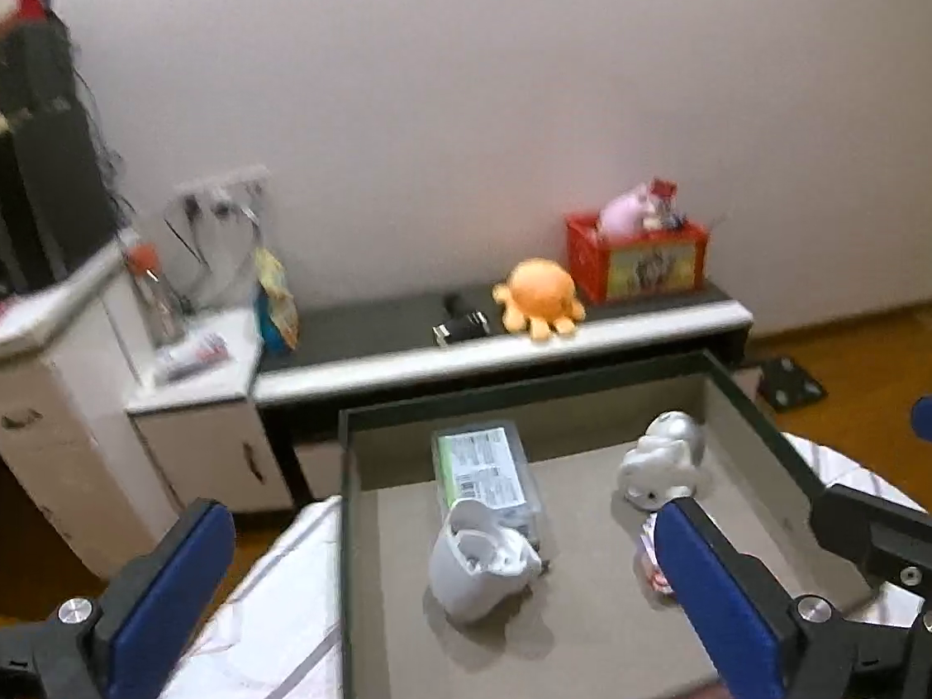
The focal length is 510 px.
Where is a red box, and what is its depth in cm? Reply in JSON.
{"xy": [639, 254], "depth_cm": 112.4}
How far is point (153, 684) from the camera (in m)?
0.064
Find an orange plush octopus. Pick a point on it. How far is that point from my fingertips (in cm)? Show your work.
Where the fingertips would meet: pixel (438, 487), depth ~ 13.1 cm
Orange plush octopus: pixel (539, 299), depth ~ 105.7 cm
Forward = object depth - fingertip depth = 105.7 - 13.1 = 92.6 cm
Right of the fingertips ~ 21.2 cm
Down from the fingertips ~ -15.1 cm
Total distance = sqrt(forward**2 + right**2 + down**2) = sqrt(92.6**2 + 21.2**2 + (-15.1)**2) = 96.2 cm
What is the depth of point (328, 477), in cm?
114.1
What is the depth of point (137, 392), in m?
0.994
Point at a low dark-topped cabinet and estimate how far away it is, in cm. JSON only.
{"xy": [535, 349], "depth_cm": 103.9}
